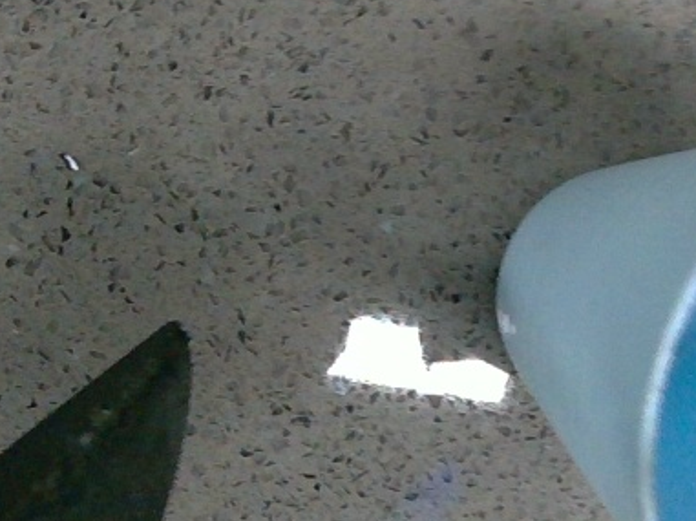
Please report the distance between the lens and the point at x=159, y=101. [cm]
14.9 cm

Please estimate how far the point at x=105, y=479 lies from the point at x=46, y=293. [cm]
8.2 cm

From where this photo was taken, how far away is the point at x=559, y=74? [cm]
15.9 cm

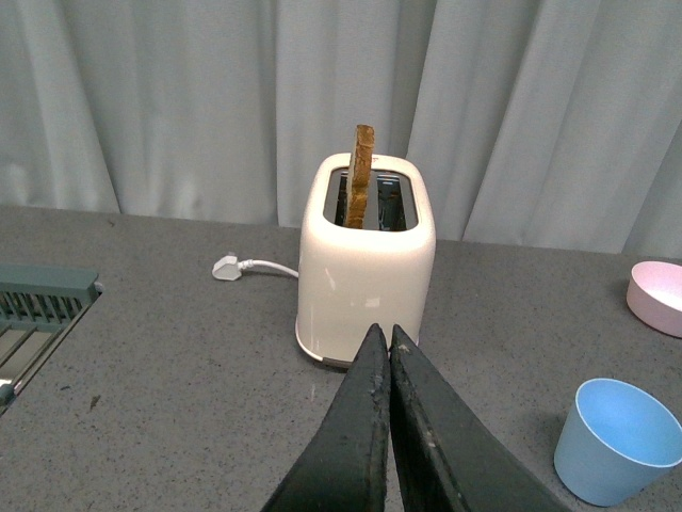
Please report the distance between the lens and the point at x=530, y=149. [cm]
59.8 cm

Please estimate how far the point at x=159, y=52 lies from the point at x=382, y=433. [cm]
66.3 cm

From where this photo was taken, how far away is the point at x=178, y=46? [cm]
58.0 cm

